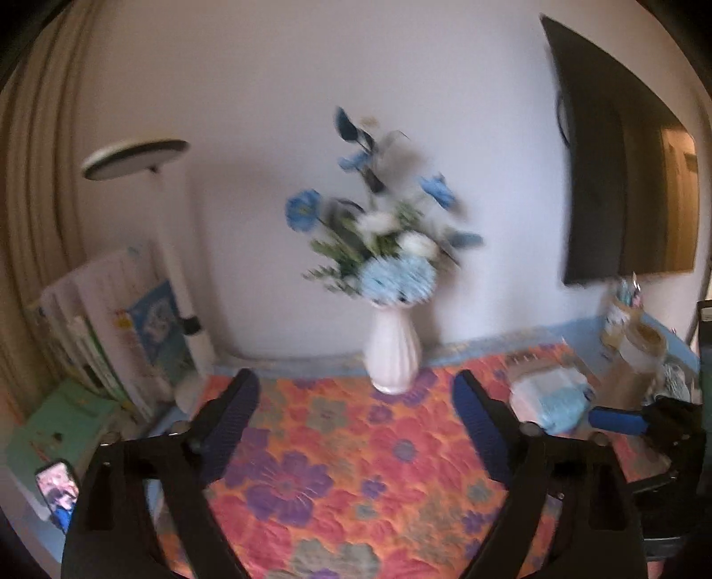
The camera sees the point at (439,175) at a depth of forty-one centimetres.
Looking through the camera, the point at (482,278) is about forty-nine centimetres away.
The distance from the camera to the point at (249,287) comes out to forty-nine centimetres.
